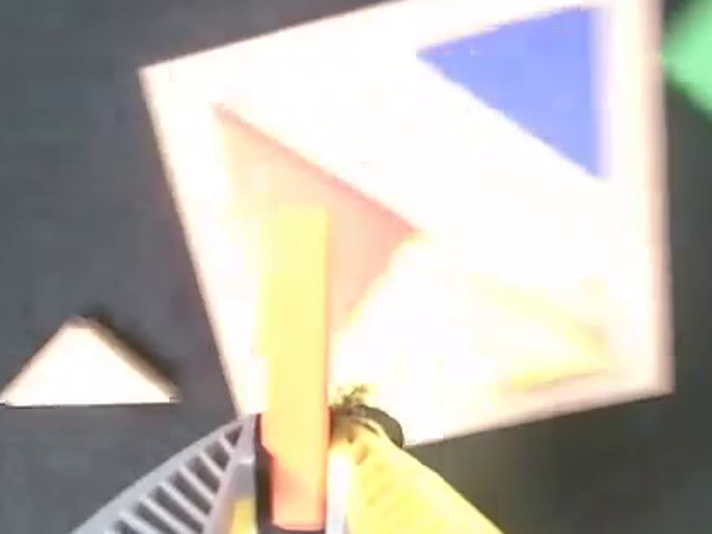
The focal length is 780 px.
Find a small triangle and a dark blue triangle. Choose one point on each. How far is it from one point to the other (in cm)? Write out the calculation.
Small triangle: pixel (84, 367), depth ≈ 22.1 cm
Dark blue triangle: pixel (529, 67), depth ≈ 19.0 cm
Gap across the image ≈ 13.9 cm
Depth gap = 22.1 - 19.0 = 3.1 cm
Distance = sqrt(gap across the image^2 + depth gap^2) = sqrt(13.9^2 + 3.1^2) = 14.2 cm
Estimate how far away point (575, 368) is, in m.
0.224
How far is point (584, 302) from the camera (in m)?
0.217
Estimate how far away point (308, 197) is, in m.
0.206
